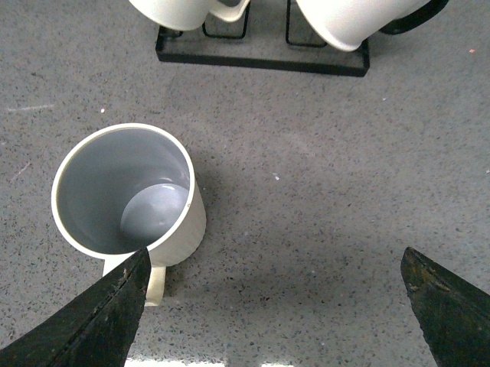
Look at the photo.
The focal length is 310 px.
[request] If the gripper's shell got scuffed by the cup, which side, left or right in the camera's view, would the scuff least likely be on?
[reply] right
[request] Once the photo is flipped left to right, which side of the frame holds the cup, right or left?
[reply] right
